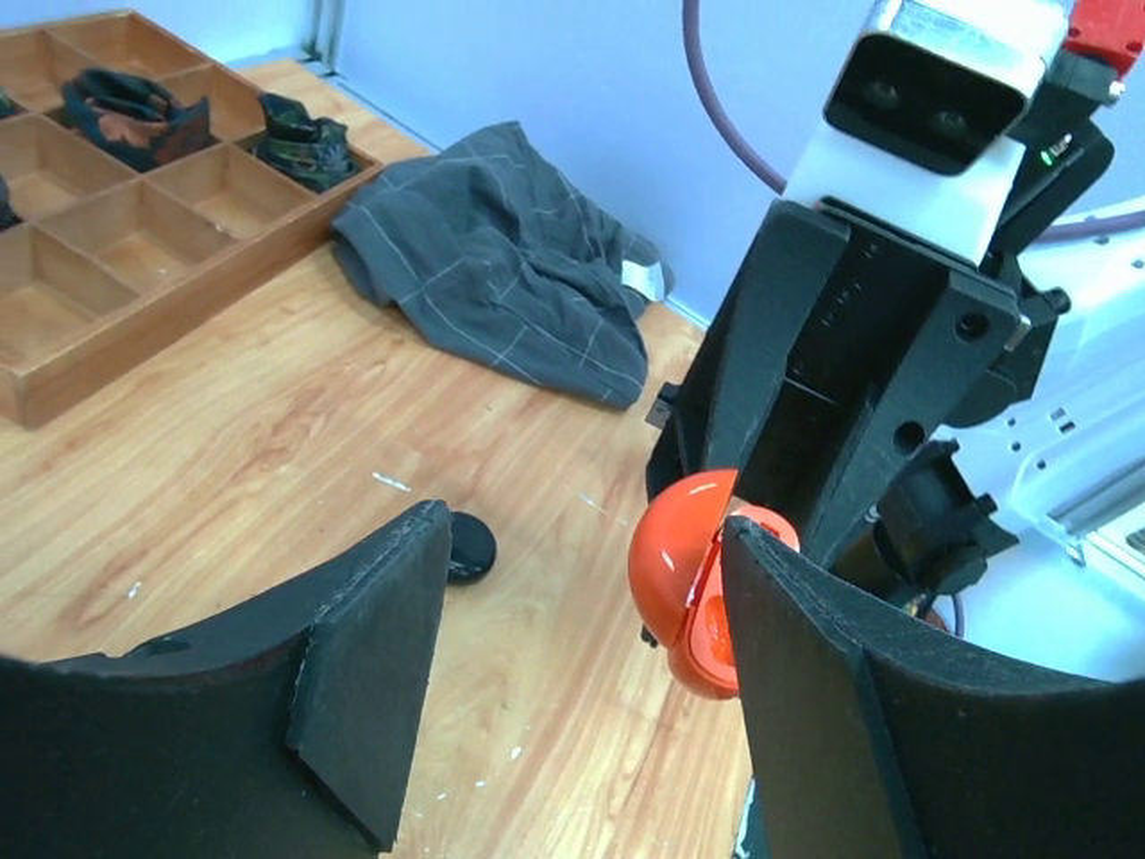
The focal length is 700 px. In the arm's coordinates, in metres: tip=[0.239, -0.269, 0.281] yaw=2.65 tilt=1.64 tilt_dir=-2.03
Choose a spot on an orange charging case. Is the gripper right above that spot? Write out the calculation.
Orange charging case: pixel (677, 541)
Where the gripper would land: (376, 840)
Offset right in the picture ~ 0.024 m
Offset up in the picture ~ 0.002 m
Picture right, in the arm's axes = (cos(yaw), sin(yaw)) = (cos(2.65), sin(2.65)) = (-0.882, 0.472)
Picture up, in the arm's axes = (-sin(yaw), cos(yaw)) = (-0.472, -0.882)
Move = offset right * picture right + offset up * picture up = 0.024 * (-0.882, 0.472) + 0.002 * (-0.472, -0.882) = (-0.022, 0.010) m
Target = tip + move = (0.239, -0.269) + (-0.022, 0.010) = (0.217, -0.259) m
Length of the move = sqrt((-0.022)**2 + 0.010**2) = 0.024 m
Lined up (within 0.02 m)? 0.024 >= 0.02, so no
